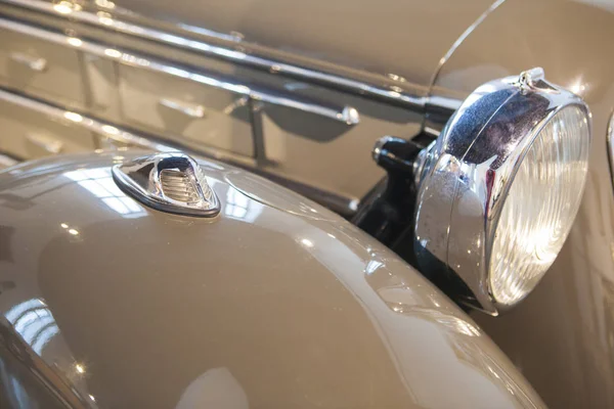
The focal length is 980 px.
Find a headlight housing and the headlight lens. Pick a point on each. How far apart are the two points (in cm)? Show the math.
Headlight housing: pixel (502, 189), depth ≈ 98.9 cm
Headlight lens: pixel (539, 206), depth ≈ 106.2 cm
Offset in the image plane ≈ 5.7 cm
Depth offset = 106.2 − 98.9 = 7.3 cm
Straight-line distance = √(offset in the image plane² + depth offset²) = √(5.7² + 7.3²) = 9.3 cm
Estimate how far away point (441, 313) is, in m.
1.001
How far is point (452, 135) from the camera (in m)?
1.046
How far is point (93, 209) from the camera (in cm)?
99.9
